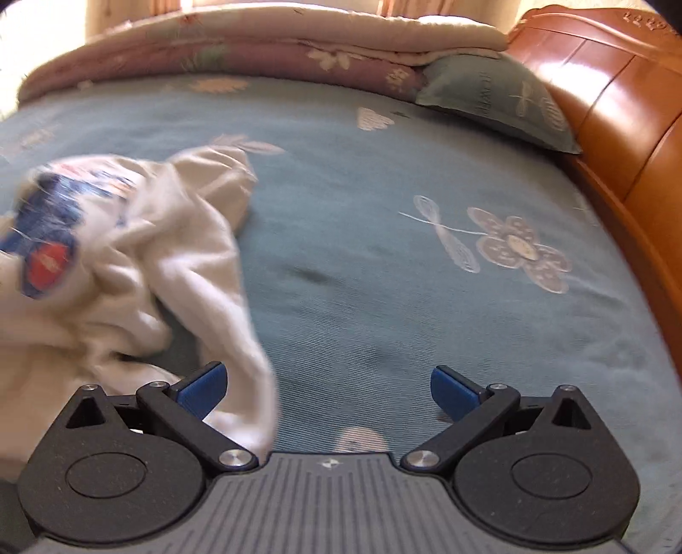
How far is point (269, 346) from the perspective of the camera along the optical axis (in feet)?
0.71

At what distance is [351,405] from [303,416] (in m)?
0.03

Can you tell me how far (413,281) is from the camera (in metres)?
0.28

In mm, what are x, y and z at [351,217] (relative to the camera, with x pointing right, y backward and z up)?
(21, -325, 76)

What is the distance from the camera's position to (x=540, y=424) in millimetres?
62

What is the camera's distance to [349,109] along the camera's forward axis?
57.0 centimetres

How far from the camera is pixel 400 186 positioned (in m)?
0.39

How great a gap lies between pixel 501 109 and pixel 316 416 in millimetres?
748

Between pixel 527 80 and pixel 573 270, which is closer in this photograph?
pixel 573 270

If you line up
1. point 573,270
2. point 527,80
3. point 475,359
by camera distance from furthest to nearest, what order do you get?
point 527,80
point 573,270
point 475,359

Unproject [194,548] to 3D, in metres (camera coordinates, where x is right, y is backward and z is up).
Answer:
(-0.020, -0.032, -0.038)

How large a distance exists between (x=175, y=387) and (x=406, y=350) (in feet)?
0.58

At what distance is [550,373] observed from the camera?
229mm

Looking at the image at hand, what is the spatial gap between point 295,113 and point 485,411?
1.871ft

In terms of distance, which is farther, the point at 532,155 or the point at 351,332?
the point at 532,155

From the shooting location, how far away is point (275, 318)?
0.23 metres

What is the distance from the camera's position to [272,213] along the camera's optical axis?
311 mm

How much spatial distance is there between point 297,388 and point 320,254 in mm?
127

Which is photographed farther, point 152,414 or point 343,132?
point 343,132

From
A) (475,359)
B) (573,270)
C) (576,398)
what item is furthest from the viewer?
(573,270)

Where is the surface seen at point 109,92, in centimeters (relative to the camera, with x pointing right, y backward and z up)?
(-62.0, -59.6, 55.9)

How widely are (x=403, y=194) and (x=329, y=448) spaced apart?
303 millimetres

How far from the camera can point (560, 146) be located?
1.901 ft
